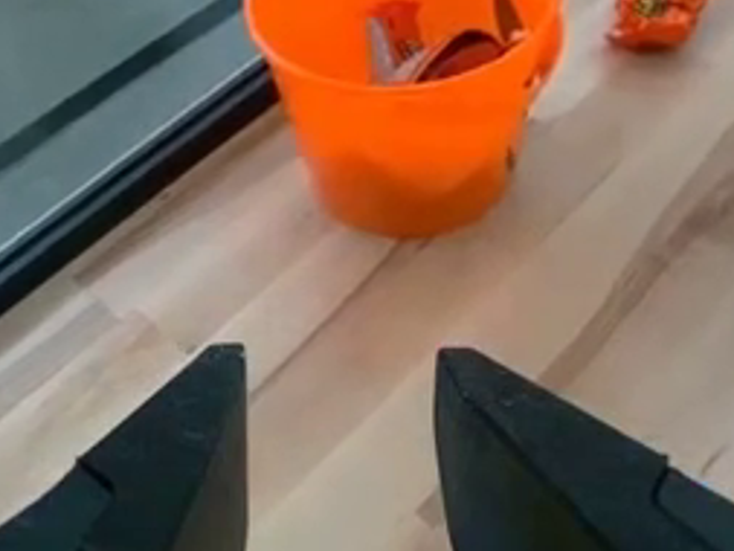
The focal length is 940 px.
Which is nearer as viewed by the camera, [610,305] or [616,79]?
[610,305]

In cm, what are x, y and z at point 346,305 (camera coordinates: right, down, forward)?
(-1.2, 1.5, 46.4)

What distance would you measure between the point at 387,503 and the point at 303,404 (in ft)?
0.20

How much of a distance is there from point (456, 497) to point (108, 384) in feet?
1.23

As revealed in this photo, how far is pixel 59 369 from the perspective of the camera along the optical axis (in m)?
0.45

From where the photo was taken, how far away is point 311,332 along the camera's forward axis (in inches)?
17.95

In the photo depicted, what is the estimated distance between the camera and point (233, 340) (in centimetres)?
45.7

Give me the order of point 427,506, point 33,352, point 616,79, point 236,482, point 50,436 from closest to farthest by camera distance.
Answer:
point 236,482
point 427,506
point 50,436
point 33,352
point 616,79

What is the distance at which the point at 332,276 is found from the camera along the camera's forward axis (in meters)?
0.48

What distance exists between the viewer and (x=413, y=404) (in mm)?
428

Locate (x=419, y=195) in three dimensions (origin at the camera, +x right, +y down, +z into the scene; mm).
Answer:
(23, -39, 457)

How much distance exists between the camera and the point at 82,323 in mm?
469

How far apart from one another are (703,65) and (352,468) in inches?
12.32

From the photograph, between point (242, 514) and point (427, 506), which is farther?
point (427, 506)

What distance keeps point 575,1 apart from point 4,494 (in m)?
0.44

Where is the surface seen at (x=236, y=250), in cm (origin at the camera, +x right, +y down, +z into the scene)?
(-7.0, -1.3, 49.1)

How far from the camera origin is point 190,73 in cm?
191.9

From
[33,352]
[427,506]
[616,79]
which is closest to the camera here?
[427,506]

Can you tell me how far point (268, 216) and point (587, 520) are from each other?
0.44 meters

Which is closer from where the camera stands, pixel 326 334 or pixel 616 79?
pixel 326 334

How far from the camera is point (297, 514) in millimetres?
400

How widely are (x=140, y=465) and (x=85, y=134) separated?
1.88 meters

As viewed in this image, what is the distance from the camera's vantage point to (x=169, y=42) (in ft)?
6.52
